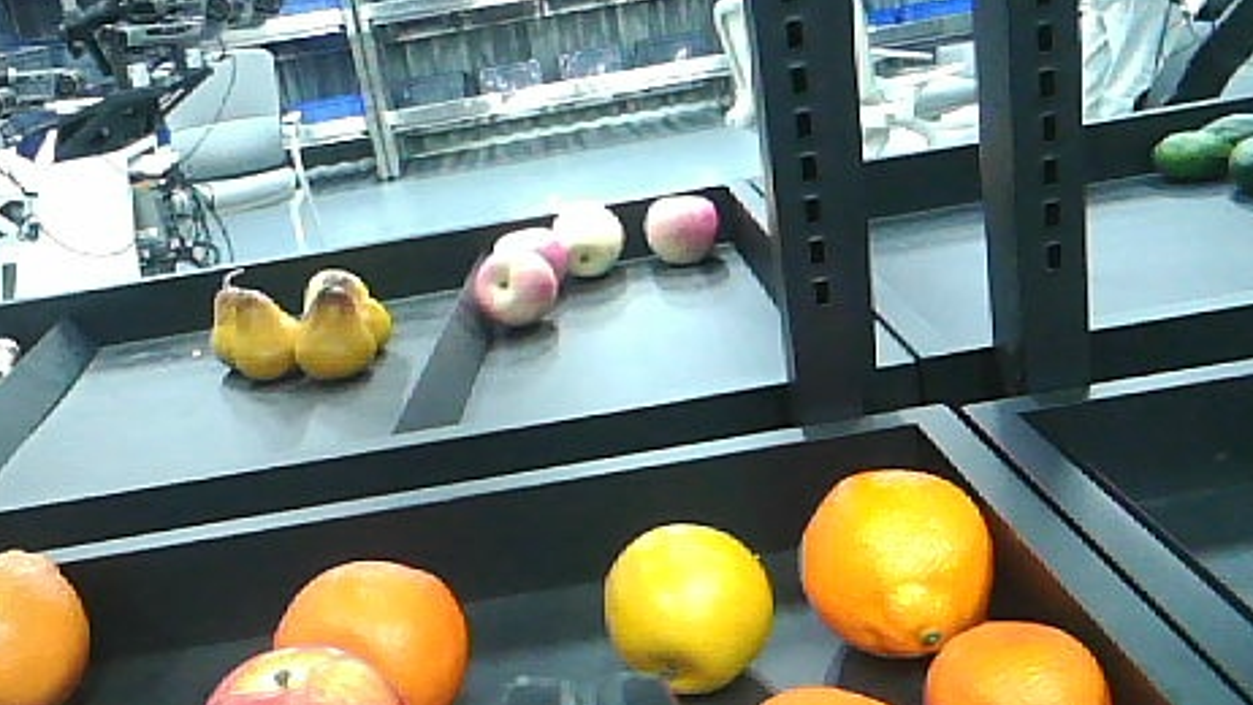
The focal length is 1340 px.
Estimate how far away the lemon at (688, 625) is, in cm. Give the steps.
True size: about 8.3 cm
Edges: (688, 524), (688, 692)
Apparent size = 692 - 524 = 168 px
Distance from the camera = focal length * true size / apparent size = 1340 * 8.3 / 168 = 66.2 cm
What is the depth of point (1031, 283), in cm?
79.3
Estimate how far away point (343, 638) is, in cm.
64.8
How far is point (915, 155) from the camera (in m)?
1.526
